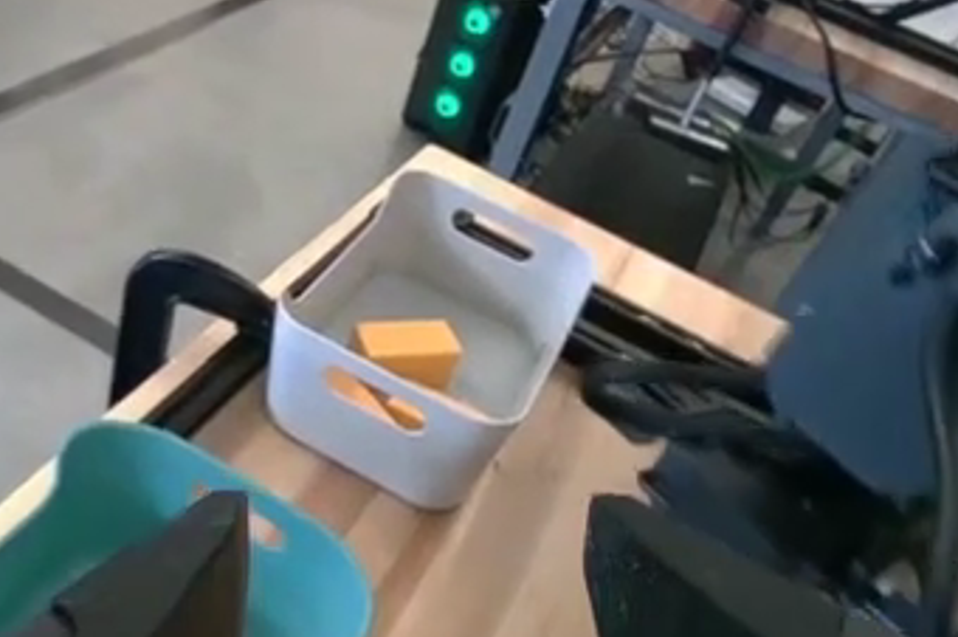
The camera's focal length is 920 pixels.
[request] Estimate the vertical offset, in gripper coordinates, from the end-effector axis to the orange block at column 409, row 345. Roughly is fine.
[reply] It's 11 centimetres down.
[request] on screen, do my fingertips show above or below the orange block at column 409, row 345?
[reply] The fingertips appear below the orange block at column 409, row 345 in the image.
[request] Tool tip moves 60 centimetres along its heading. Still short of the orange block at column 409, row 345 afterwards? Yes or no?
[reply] No.
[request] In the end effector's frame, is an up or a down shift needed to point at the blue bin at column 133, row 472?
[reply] It's down in the gripper's frame.
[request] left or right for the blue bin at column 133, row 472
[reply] Left, judging by the image.
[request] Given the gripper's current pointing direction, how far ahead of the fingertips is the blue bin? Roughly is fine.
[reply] 25 centimetres ahead.
